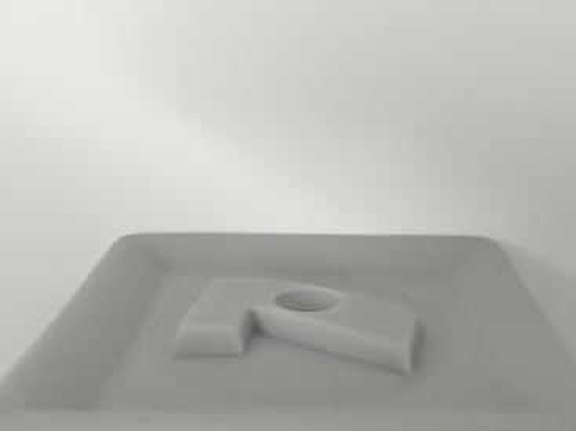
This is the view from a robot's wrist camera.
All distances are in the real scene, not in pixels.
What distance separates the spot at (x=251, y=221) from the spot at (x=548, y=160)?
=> 0.041 m.
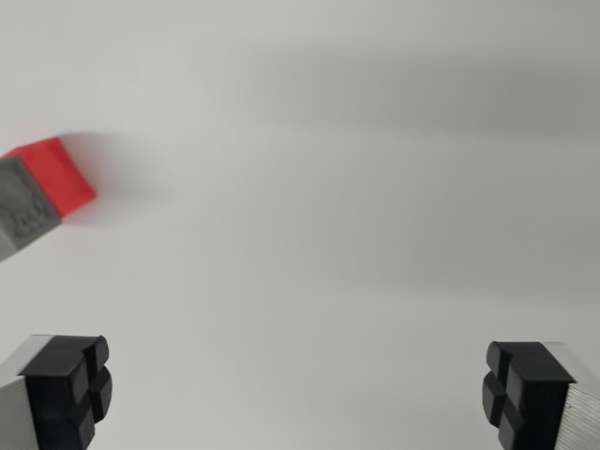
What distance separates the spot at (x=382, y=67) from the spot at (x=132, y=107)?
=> 0.185 m.
